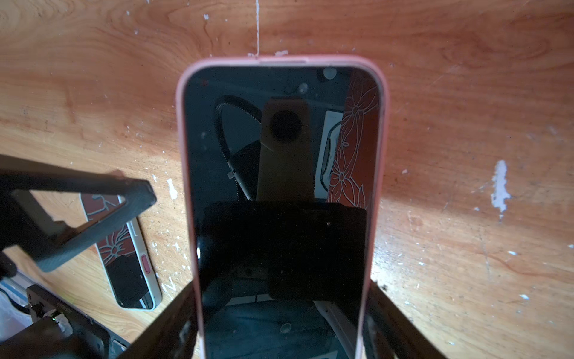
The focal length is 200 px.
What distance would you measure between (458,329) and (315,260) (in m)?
0.14

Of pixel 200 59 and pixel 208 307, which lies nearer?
pixel 208 307

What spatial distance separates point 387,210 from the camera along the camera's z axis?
0.461 feet

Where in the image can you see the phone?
(279, 156)

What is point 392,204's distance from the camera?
139 mm

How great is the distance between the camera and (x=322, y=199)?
0.08 metres

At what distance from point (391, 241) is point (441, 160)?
0.06 metres

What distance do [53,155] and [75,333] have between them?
262 mm

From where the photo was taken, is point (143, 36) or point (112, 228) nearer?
point (112, 228)

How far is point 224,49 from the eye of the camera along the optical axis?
0.529ft

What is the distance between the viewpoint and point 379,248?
147 millimetres

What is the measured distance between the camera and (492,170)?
4.65 inches

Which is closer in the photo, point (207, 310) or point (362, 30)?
point (207, 310)

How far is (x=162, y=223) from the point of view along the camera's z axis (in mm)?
218

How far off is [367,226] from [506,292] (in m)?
0.13

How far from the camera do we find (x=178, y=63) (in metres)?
0.18

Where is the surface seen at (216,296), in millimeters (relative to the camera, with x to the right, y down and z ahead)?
(-28, 49, 87)

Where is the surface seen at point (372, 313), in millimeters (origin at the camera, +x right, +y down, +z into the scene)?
(36, 51, 79)
